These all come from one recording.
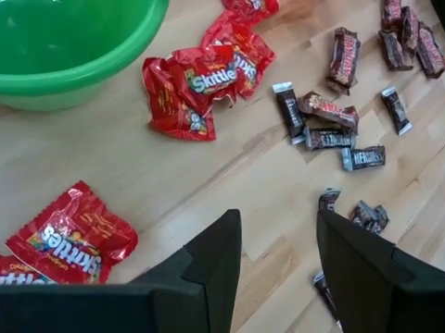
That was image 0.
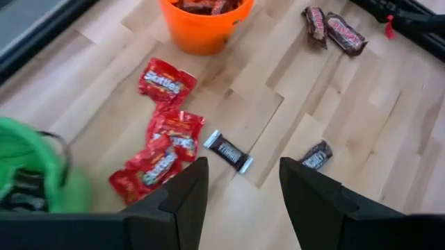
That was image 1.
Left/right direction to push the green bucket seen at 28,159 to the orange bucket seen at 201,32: right.
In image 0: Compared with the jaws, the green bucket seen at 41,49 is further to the left in the image.
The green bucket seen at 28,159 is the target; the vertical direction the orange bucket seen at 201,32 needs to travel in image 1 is down.
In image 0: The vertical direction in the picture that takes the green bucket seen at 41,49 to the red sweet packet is down.
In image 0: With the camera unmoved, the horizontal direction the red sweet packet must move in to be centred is right.
